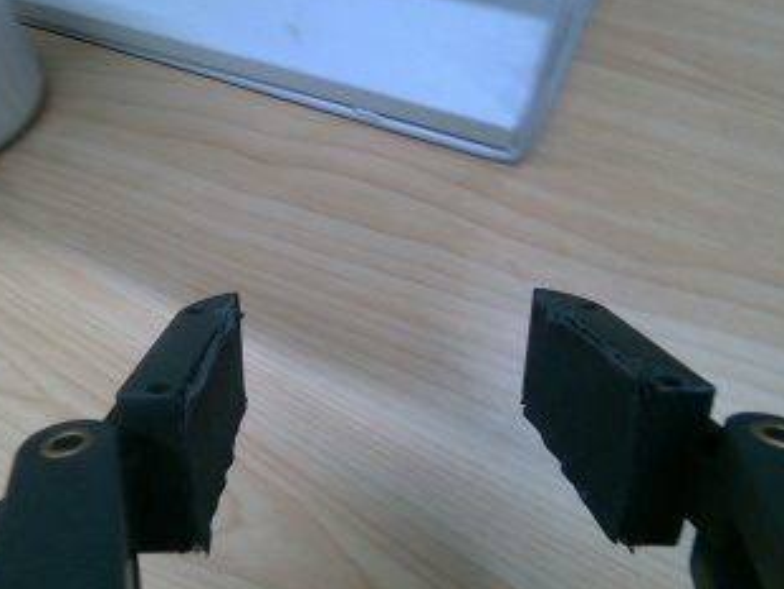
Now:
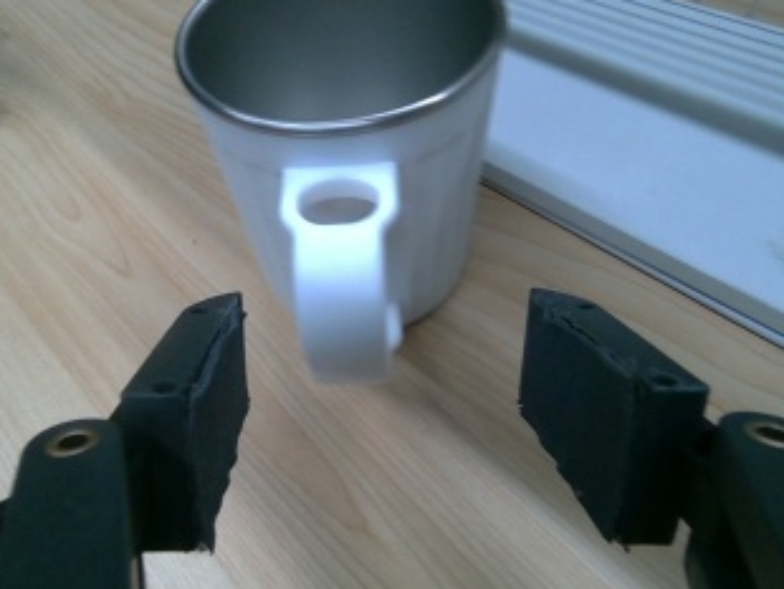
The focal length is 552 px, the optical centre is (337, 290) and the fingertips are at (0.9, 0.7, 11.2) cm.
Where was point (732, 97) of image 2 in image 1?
out of view
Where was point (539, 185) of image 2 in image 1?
[93, 15]
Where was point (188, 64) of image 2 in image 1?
out of view
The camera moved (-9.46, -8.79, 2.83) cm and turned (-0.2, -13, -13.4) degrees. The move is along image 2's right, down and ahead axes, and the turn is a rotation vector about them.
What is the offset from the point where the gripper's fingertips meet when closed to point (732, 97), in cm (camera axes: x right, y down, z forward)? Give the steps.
Same point in image 1: out of view, so can't triangulate
Depth ≈ 23.2 cm
Right of the camera ≈ 16.8 cm
Down from the camera ≈ -8.2 cm
From the fingertips = (right, down, depth) − fingertips = (16.8, -8.2, 23.2) − (0.9, 0.7, 11.2) = (15.9, -8.9, 12.0) cm
Between the fingers? no
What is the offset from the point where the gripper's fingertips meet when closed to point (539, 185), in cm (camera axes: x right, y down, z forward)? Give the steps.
Same point in image 1: (93, 15)
Lens distortion: small
Corrected for the turn = (93, 15) rotated by (0.2, 13, 13.4) degrees = (295, -4)
Disparity in x = 295 − 539 = -244 px
Pixels from centre = 295 − 337 = -42 px
Depth = (focal length × move right − pixels from centre × move ahead) / disparity = (552 × (-9.46) − (-42) × 2.83) / (-244) = (-5221.92 − (-118.86)) / (-244) = -5103.06 / (-244) = 20.9 cm
Right of the camera = (x − centre x) × depth / focal length = (539 − 337) × 20.9 / 552 = 7.6 cm
Down from the camera = (y − centre y) × depth / focal length = (185 − 290) × 20.9 / 552 = -4.0 cm
From the fingertips = (right, down, depth) − fingertips = (7.6, -4.0, 20.9) − (0.9, 0.7, 11.2) = (6.7, -4.7, 9.7) cm
Between the fingers? no
